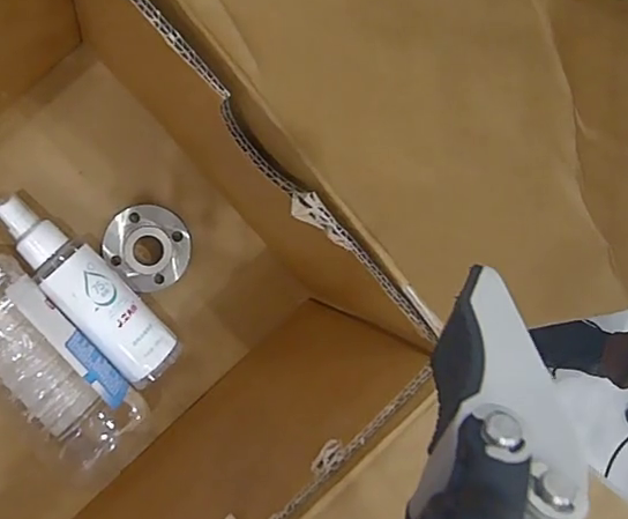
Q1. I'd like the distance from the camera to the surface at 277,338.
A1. roughly 35.3 centimetres

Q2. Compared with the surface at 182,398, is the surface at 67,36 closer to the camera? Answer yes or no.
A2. yes

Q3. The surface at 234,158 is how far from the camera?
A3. roughly 26.1 centimetres

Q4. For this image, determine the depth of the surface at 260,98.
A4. roughly 21.2 centimetres

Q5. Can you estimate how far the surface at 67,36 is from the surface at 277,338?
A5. roughly 21.7 centimetres

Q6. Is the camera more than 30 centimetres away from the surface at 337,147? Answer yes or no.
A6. no

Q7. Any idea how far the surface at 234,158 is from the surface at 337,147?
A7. roughly 6.6 centimetres

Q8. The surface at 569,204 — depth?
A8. roughly 19.0 centimetres

